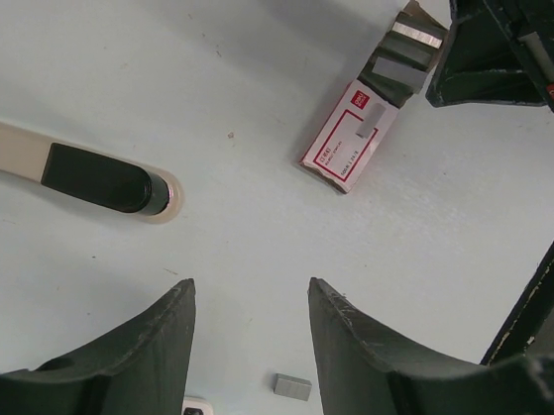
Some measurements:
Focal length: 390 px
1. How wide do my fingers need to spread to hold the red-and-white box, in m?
Approximately 0.038 metres
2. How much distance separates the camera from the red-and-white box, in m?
Approximately 0.259 metres
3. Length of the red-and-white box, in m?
Approximately 0.065 metres
